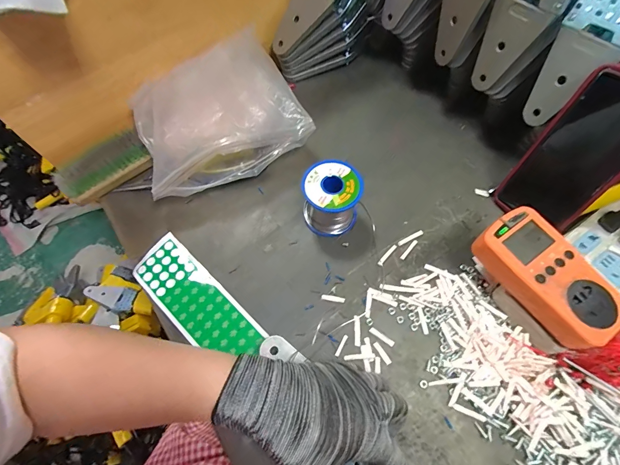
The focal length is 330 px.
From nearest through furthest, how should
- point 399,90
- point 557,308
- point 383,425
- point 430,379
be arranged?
point 383,425
point 557,308
point 430,379
point 399,90

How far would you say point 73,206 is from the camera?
53.22 inches

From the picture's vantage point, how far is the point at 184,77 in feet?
1.245

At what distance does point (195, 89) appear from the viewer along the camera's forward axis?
1.233 feet

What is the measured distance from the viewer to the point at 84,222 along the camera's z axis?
1.329 metres

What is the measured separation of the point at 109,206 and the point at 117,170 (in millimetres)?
48

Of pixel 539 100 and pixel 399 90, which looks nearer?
pixel 539 100

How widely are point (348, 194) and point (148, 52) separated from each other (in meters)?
0.300

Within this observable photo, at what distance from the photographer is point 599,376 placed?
312 mm

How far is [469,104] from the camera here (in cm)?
48.1

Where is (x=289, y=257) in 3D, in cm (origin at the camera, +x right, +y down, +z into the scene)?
(-2.4, 3.0, 38.2)

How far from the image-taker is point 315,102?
46.3 cm

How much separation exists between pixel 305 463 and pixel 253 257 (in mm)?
219

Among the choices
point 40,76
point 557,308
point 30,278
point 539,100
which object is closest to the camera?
point 557,308

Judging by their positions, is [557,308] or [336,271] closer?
[557,308]

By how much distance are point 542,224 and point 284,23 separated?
0.413 m

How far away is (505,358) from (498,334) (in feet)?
0.073

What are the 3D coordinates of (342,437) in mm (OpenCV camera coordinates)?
(22, 138, 220)

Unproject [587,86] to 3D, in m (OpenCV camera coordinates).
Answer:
(0.266, -0.140, 0.313)

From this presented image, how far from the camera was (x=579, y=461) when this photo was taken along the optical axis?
28.8 centimetres

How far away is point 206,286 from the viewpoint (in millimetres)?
364

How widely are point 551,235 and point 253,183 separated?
334mm
